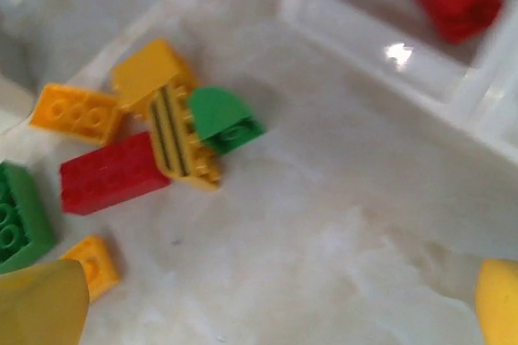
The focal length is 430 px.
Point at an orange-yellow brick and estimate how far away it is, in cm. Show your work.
Position in the image: (77, 113)
Opposite edges: (71, 137), (84, 90)
Span in pixels = √((84 - 71)² + (137 - 90)²) = 49 px
Real span ≈ 3.2 cm
Distance from the camera = focal length · real span / span in pixels = 430 · 3.2 / 49 = 28.1 cm
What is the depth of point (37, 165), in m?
0.298
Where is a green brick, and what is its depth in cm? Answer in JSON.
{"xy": [17, 232], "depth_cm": 25.8}
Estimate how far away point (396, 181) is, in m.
0.231
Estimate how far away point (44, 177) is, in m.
0.293
